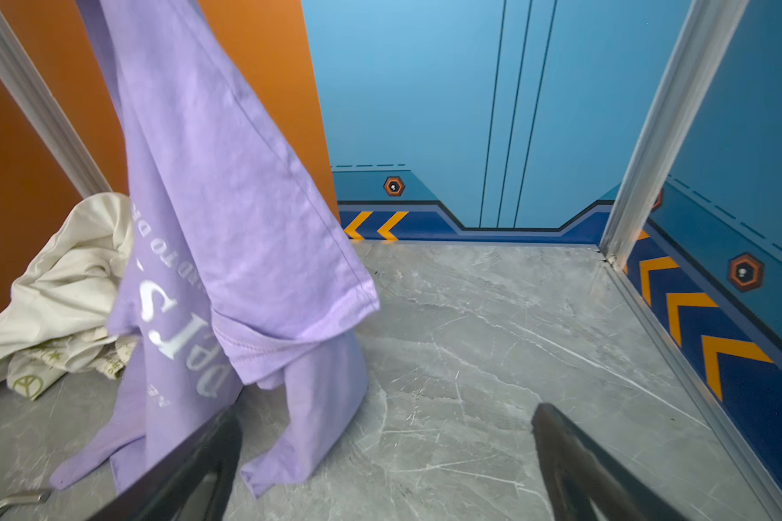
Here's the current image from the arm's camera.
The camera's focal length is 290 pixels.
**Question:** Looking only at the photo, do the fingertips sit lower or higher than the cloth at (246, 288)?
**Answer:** lower

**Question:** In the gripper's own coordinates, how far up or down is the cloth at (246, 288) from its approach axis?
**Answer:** down by 2.9 cm

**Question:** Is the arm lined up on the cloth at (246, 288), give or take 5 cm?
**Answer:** no

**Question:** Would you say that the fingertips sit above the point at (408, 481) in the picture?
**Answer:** yes

